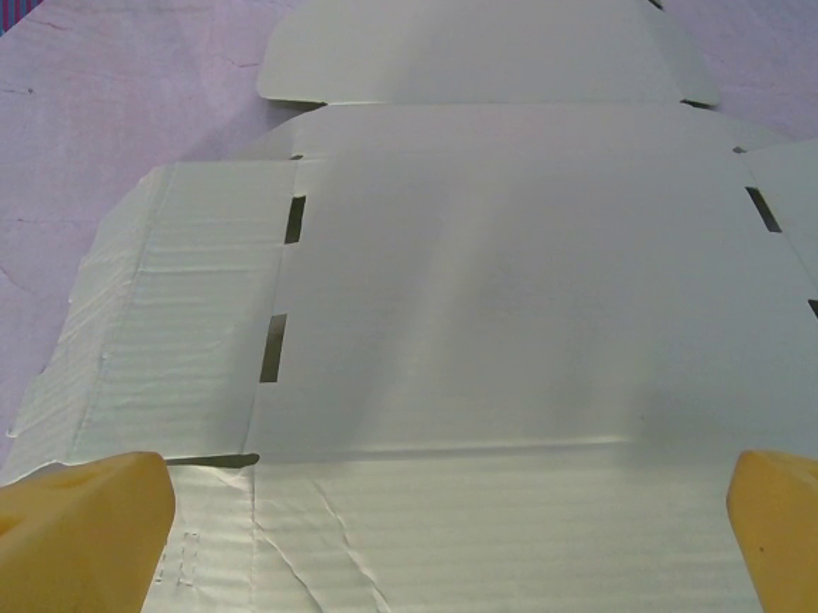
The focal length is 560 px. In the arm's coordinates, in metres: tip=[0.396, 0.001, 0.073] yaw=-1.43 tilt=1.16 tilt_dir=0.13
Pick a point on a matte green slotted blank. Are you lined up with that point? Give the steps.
Matte green slotted blank: pixel (496, 317)
Going straight down, the gripper lands at: (444, 536)
Offset right in the image ≈ 0.013 m
Offset up in the image ≈ 0.051 m
Image right, in the arm's axes = (cos(yaw), sin(yaw)) = (cos(-1.43), sin(-1.43)) = (0.140, -0.990)
Image up, in the arm's axes = (-sin(yaw), cos(yaw)) = (0.990, 0.140)
Move = offset right × image right + offset up × image up = 0.013 × (0.140, -0.990) + 0.051 × (0.990, 0.140) = (0.052, -0.006) m
Goal = tip + move = (0.396, 0.001) + (0.052, -0.006) = (0.448, -0.005) m
Distance to move = √(0.052² + (-0.006)²) = 0.052 m
Lined up (within 0.02 m)? 0.052 ≥ 0.02, so no
